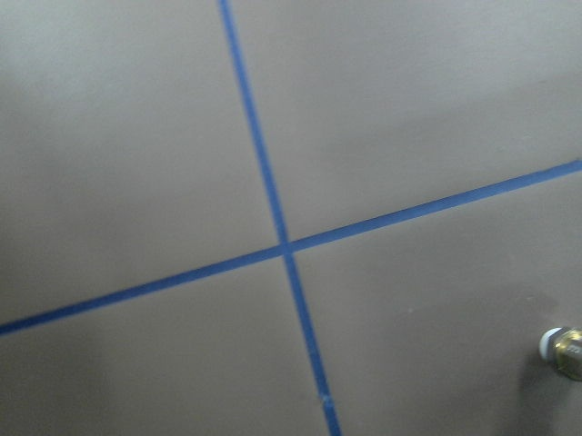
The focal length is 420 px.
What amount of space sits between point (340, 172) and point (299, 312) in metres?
0.127

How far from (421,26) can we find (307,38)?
10.2 centimetres

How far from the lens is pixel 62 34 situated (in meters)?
0.403

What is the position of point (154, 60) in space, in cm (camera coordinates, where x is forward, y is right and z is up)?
(39.3, -12.8, 14.9)

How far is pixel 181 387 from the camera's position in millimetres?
361

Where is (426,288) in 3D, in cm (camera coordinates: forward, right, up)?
(35.5, 11.3, -5.7)

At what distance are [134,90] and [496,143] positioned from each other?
328 mm

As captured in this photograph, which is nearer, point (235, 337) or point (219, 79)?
point (235, 337)

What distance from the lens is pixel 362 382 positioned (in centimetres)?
35.1

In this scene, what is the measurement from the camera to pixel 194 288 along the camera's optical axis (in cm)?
36.9

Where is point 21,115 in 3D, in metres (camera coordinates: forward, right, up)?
(0.397, -0.254, 0.099)

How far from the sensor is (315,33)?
0.384 meters

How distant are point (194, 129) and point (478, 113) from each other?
25.1 cm

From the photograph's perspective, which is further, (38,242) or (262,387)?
(38,242)

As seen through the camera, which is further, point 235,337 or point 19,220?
point 19,220

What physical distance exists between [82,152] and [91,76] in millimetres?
72

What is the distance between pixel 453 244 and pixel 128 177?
0.292 metres

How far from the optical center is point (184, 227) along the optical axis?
0.376m

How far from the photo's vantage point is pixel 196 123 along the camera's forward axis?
0.384 metres

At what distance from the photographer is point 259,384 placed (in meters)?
0.356

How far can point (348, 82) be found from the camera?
14.84 inches
